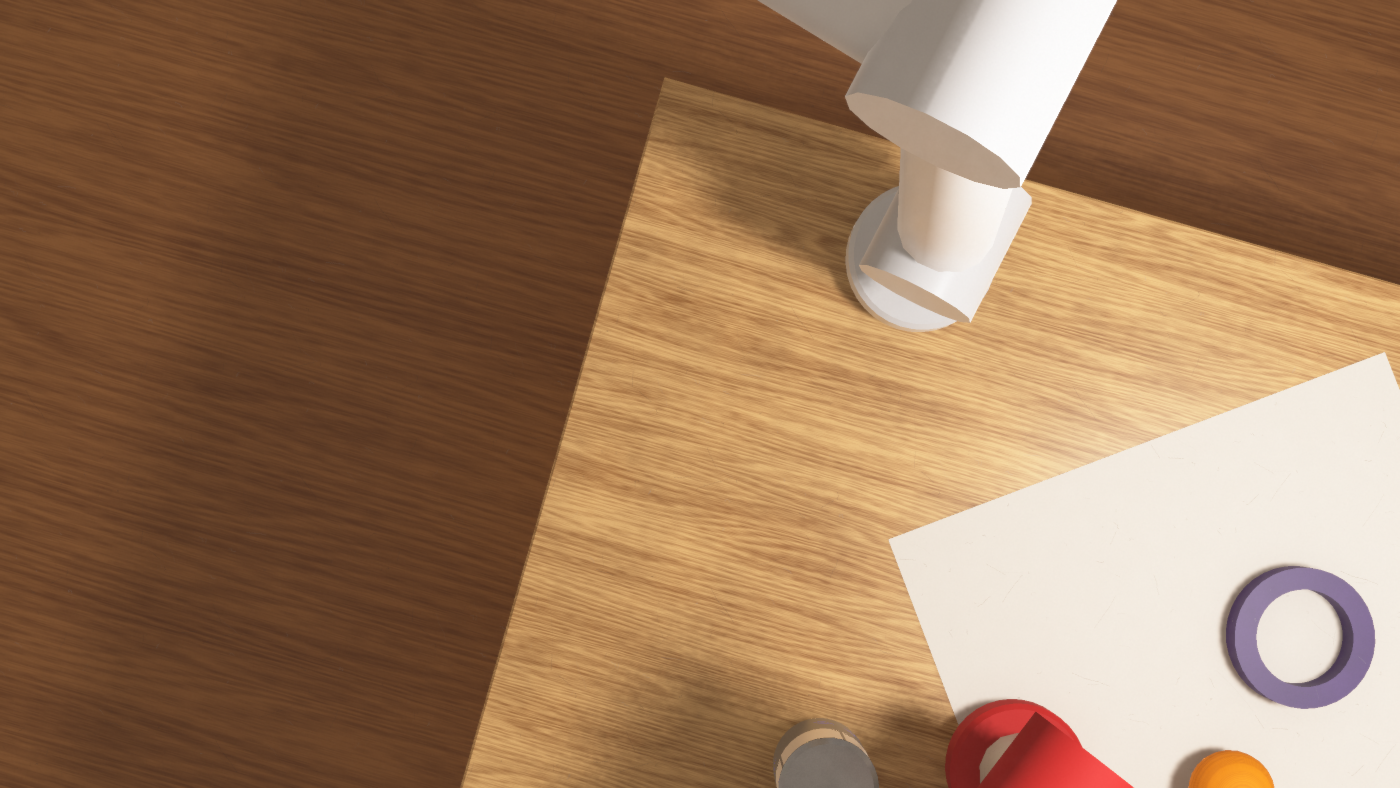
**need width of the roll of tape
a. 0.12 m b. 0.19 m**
a

